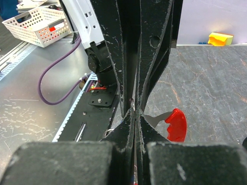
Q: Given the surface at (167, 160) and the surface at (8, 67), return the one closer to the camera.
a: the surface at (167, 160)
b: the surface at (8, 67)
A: a
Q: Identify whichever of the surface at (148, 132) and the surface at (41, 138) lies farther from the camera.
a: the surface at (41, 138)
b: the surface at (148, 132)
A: a
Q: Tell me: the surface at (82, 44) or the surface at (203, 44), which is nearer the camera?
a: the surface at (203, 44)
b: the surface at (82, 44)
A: a
